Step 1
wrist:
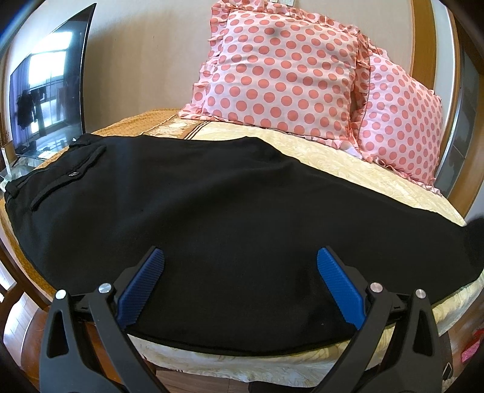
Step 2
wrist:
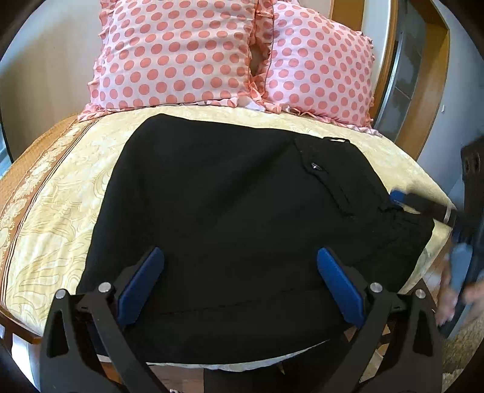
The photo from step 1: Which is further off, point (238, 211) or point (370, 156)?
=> point (370, 156)
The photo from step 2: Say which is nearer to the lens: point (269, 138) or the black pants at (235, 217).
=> the black pants at (235, 217)
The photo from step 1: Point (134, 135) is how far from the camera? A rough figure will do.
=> 32cm
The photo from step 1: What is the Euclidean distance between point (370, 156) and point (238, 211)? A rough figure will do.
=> 48cm
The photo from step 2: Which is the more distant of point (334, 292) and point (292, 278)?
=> point (292, 278)
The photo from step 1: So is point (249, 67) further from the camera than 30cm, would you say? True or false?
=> true
